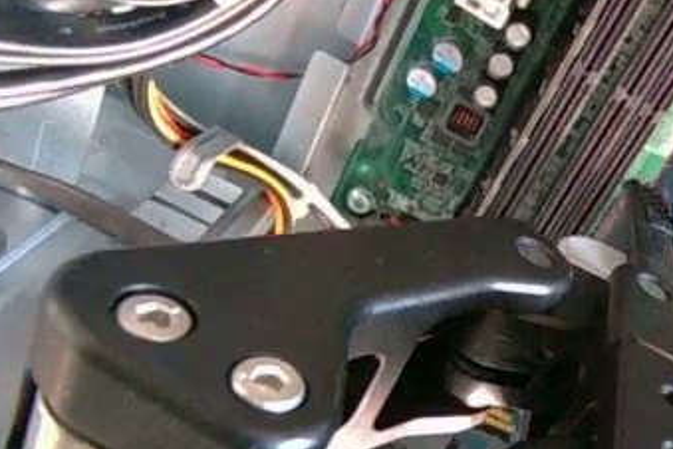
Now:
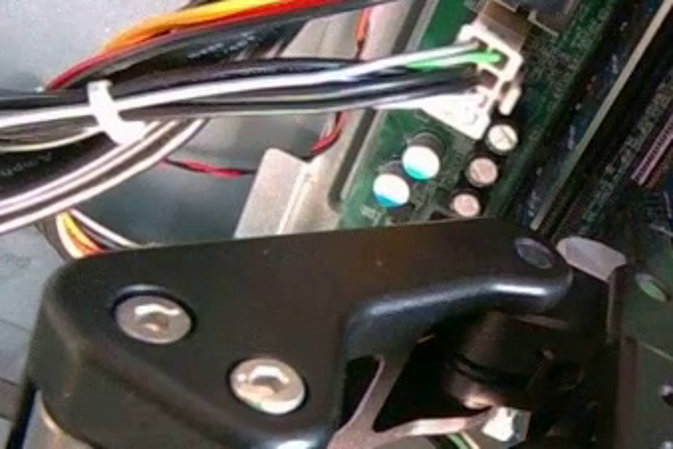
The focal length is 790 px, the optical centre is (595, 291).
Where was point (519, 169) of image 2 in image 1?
[530, 65]
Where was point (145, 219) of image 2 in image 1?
[203, 113]
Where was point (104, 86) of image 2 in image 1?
out of view
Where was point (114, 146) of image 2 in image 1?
[215, 7]
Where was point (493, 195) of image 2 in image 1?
[508, 89]
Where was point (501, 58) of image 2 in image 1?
out of view
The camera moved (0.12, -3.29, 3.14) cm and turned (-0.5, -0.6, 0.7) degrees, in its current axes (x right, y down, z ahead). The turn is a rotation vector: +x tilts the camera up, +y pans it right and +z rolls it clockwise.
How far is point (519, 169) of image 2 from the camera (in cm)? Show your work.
Match in image 1: (530, 65)
Lens distortion: small
Without the rotation = (530, 65) rotated by (0.5, 0.6, -0.7) degrees = (535, 58)
Parallax in y = 58 − 169 = -111 px
Pixels from centre = 58 − 291 = -233 px
Depth = (focal length × move down − pixels from centre × move ahead) ÷ parallax = (790 × (-3.29) − (-233) × 3.14) ÷ (-111) = (-2599.1 − (-731.62)) ÷ (-111) = -1867.48 ÷ (-111) = 16.8 cm
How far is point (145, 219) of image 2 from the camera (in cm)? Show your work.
Match in image 1: (203, 113)
Lens distortion: small
Without the rotation = (203, 113) rotated by (0.5, 0.6, -0.7) degrees = (210, 111)
Parallax in y = 111 − 219 = -108 px
Pixels from centre = 111 − 291 = -180 px
Depth = (focal length × move down − pixels from centre × move ahead) ÷ parallax = (790 × (-3.29) − (-180) × 3.14) ÷ (-108) = (-2599.1 − (-565.2)) ÷ (-108) = -2033.9 ÷ (-108) = 18.8 cm
